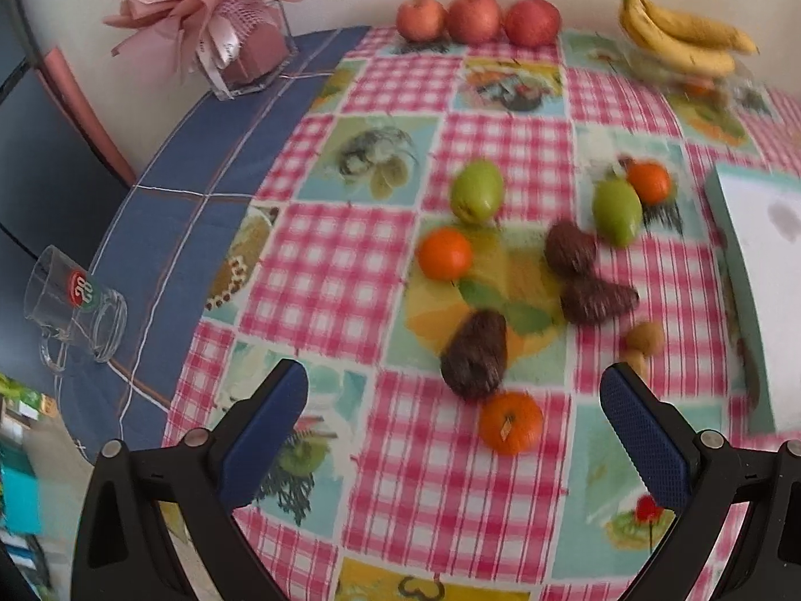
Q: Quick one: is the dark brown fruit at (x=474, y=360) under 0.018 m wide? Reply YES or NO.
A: NO
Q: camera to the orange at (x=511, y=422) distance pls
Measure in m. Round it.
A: 0.17 m
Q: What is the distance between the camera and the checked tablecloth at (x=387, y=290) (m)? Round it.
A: 0.24 m
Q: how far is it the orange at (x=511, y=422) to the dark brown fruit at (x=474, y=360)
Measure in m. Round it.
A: 0.04 m
